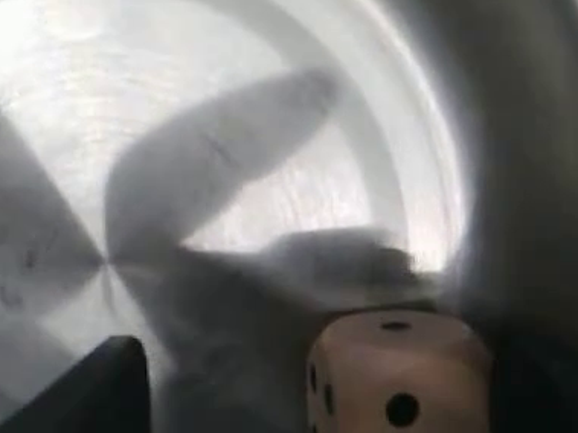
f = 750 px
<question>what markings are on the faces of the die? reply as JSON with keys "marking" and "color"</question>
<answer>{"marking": "round dots", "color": "black"}</answer>
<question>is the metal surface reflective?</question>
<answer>Yes, it's shiny</answer>
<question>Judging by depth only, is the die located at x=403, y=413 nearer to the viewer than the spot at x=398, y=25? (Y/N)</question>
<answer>Y</answer>
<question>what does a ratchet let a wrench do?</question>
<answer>Turn a fastener one way without repositioning</answer>
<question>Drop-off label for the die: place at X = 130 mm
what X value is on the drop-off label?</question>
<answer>130 mm</answer>
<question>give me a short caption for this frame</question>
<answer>Die by the curved edge of a metal surface</answer>
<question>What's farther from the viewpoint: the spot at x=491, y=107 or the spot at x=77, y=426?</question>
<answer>The spot at x=491, y=107</answer>
